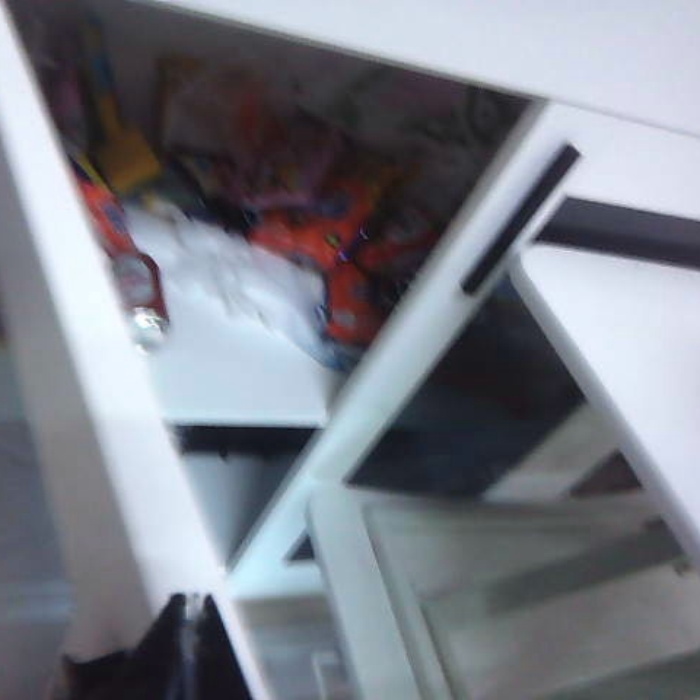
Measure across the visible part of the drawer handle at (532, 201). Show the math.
Actual size ≈ 14.5 cm
Opposite edges: (465, 290), (574, 147)
Size in the image = √((574 - 465)² + (290 - 147)²) = 180 px
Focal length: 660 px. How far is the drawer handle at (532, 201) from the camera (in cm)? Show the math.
Distance from the camera = focal length × actual size / size in the image = 660 × 14.5 / 180 = 53.2 cm
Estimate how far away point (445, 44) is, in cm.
41.9
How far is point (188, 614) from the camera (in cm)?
9.1
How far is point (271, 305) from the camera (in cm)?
81.1
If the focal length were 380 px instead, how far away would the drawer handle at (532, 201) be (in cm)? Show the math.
Distance from the camera = focal length × actual size / size in the image = 380 × 14.5 / 180 = 30.6 cm
